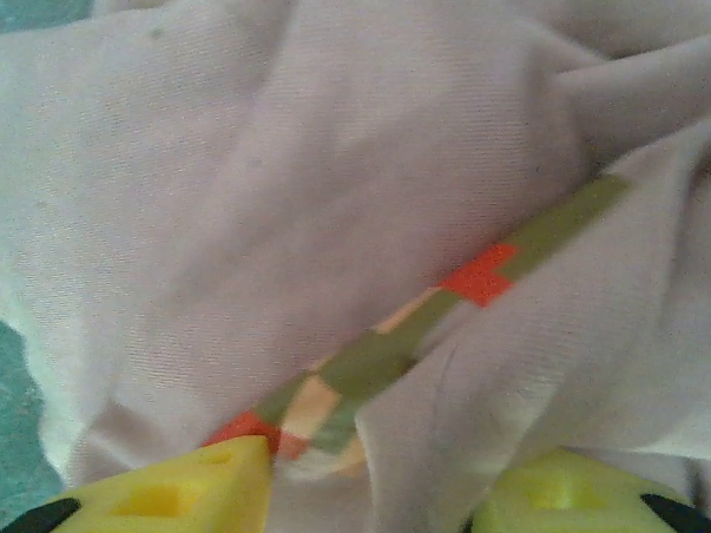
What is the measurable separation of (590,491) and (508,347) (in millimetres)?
22

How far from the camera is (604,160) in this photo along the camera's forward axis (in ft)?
0.345

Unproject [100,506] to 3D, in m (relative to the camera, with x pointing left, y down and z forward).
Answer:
(0.036, 0.033, 0.063)

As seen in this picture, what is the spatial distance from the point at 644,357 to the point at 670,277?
1.4cm

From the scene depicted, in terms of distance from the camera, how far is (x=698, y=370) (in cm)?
8.2

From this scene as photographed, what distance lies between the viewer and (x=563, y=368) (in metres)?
0.076

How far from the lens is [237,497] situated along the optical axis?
6.8 cm

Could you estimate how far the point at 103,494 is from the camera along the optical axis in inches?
2.63

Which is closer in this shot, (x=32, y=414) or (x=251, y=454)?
(x=251, y=454)

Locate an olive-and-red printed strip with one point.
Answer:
[451,295]

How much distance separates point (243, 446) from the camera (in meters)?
0.080

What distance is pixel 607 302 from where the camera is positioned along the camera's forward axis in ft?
0.251

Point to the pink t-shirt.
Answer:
[274,166]

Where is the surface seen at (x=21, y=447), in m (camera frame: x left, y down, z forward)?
(0.139, 0.075, 0.188)

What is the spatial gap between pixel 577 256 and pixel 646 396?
0.030 metres

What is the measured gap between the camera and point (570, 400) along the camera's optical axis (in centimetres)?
7.8

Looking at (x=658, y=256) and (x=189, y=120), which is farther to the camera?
(x=189, y=120)

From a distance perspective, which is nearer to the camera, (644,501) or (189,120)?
(644,501)
